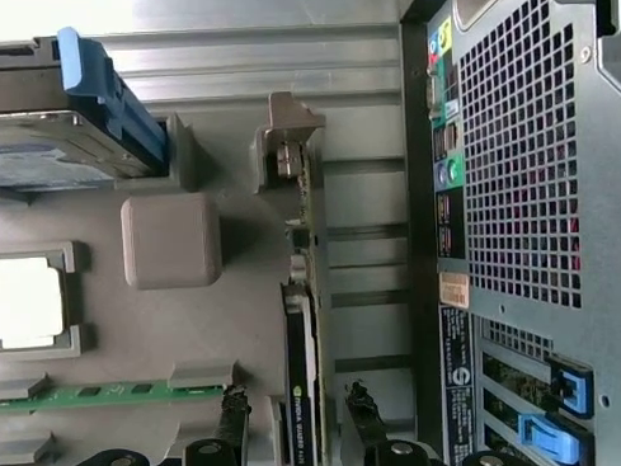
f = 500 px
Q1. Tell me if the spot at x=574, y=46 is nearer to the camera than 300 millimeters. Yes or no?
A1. Yes.

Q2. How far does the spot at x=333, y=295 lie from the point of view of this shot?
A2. From where the picture was taken, the spot at x=333, y=295 is about 301 millimeters away.

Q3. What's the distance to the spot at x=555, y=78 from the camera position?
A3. From where the picture was taken, the spot at x=555, y=78 is about 177 millimeters away.

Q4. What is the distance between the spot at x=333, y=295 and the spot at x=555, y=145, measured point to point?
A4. The estimated distance from the spot at x=555, y=145 to the spot at x=333, y=295 is 157 millimeters.

